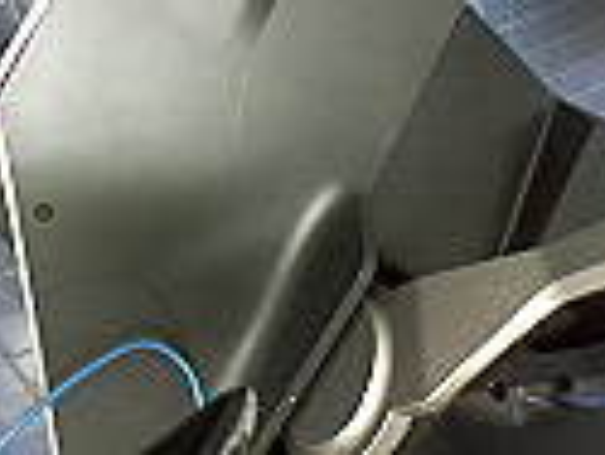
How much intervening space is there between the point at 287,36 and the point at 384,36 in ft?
0.24

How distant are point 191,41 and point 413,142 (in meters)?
0.20

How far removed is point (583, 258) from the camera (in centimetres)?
20.5

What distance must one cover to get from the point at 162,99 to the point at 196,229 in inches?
3.14

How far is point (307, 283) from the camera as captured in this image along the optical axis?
0.29 metres

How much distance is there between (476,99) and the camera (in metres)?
0.40

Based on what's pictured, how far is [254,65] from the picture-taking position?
0.895ft

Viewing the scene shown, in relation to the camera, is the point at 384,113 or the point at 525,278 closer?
the point at 525,278

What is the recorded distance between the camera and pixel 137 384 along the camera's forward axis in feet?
0.89

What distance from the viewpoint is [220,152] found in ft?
0.89

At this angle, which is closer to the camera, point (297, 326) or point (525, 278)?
point (525, 278)

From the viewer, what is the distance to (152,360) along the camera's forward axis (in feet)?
0.89

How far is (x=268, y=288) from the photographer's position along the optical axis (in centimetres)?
29.5

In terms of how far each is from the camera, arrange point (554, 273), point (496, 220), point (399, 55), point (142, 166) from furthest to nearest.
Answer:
1. point (496, 220)
2. point (399, 55)
3. point (142, 166)
4. point (554, 273)

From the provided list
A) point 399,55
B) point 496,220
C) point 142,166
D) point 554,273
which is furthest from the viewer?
point 496,220

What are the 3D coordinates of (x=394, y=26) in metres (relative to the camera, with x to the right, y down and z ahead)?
(0.065, -0.143, 0.309)

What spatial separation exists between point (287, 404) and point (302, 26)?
0.806 ft

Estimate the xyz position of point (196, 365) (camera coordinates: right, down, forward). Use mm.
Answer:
(-70, 92, 284)

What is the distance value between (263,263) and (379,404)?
0.12m

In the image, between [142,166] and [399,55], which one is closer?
[142,166]

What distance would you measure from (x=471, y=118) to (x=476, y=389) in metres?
0.26

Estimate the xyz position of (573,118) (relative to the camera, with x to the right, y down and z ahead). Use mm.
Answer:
(268, -108, 423)

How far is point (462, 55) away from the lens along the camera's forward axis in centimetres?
38.5
